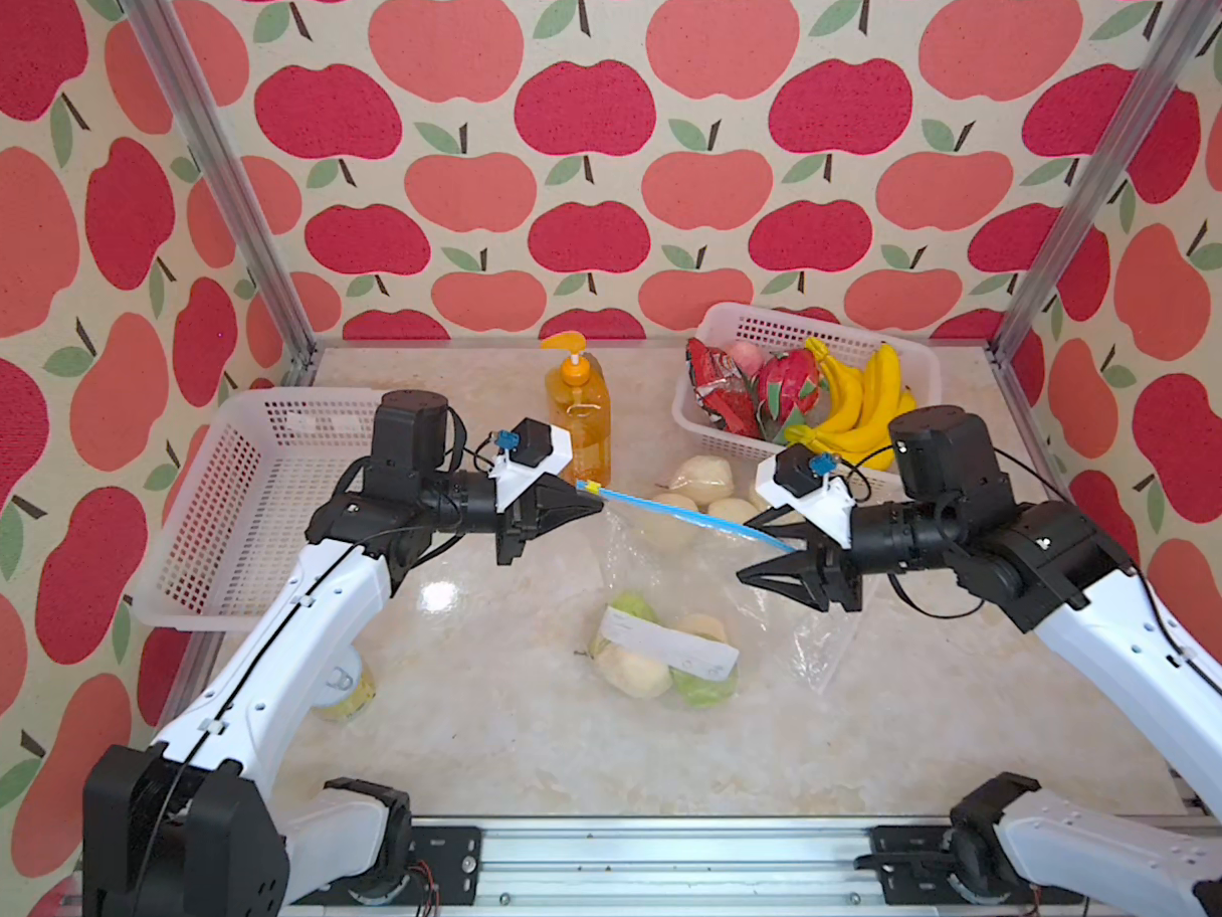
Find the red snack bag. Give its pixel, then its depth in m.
(718, 384), 1.016 m
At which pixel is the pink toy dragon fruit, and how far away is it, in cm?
(792, 391), 106.6 cm
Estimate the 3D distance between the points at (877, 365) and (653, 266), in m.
0.371
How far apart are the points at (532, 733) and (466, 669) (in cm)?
11.1
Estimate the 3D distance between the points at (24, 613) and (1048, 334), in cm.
135.5
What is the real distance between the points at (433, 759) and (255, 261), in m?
0.755
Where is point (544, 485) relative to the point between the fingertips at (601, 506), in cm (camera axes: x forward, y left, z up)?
-3.5, 5.2, 2.4
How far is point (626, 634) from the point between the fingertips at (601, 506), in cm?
13.6
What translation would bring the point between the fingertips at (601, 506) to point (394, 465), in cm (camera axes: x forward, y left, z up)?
-9.9, 17.2, 4.7
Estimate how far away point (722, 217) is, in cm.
110.3
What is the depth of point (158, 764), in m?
0.414
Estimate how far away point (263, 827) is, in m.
0.419
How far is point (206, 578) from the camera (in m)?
0.934
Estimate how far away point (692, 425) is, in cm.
99.9
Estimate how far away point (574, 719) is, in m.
0.853
